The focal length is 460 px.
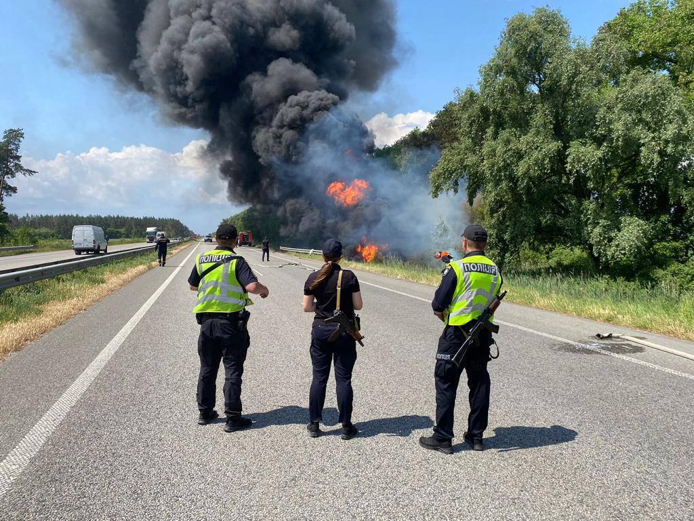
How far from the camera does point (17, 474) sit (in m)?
2.93

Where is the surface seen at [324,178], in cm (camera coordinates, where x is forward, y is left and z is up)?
(3369, 162, 605)

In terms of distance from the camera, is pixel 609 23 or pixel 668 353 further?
pixel 609 23

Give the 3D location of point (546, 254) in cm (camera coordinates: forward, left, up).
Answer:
(2214, -963, 28)

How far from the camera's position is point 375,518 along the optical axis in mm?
2469

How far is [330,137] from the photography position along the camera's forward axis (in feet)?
107

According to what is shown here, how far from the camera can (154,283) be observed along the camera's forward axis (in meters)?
15.6

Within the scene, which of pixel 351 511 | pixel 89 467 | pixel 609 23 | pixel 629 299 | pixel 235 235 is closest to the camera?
pixel 351 511

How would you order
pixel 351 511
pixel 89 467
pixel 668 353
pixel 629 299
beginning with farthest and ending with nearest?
1. pixel 629 299
2. pixel 668 353
3. pixel 89 467
4. pixel 351 511

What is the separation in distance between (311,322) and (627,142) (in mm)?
12294

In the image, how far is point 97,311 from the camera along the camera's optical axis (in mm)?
9531

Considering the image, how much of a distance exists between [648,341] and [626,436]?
4124 millimetres

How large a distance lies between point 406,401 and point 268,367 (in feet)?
6.34

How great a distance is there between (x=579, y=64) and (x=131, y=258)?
24147 mm

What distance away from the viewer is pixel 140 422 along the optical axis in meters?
3.78

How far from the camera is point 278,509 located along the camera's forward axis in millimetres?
2566

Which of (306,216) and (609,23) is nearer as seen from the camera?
(609,23)

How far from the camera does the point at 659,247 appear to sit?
16406 millimetres

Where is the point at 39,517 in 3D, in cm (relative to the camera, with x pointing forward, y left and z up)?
(247, 165, -138)

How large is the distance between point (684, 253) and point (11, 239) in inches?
2255

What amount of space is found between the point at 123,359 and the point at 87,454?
2.78 m

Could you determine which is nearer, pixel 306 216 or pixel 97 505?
pixel 97 505

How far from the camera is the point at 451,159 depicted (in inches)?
765
